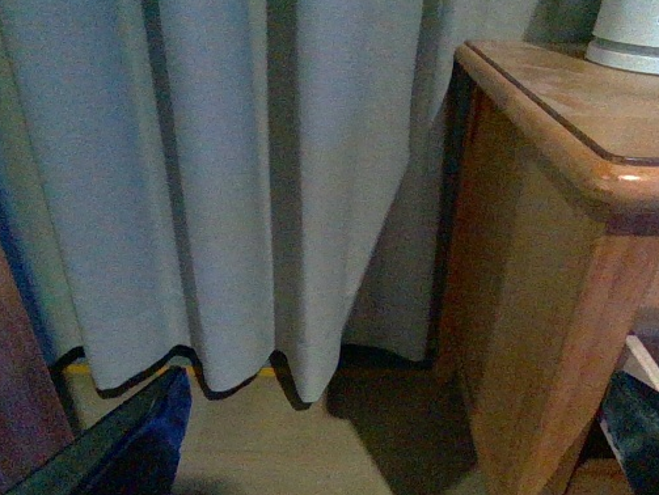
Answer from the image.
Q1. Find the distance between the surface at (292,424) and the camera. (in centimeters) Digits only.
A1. 76.9

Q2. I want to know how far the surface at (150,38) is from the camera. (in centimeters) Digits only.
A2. 57.9

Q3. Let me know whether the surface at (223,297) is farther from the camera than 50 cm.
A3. Yes

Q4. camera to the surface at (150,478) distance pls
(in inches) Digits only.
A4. 3.3

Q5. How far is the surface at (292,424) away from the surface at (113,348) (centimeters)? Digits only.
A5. 27.7

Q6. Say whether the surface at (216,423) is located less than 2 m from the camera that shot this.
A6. Yes

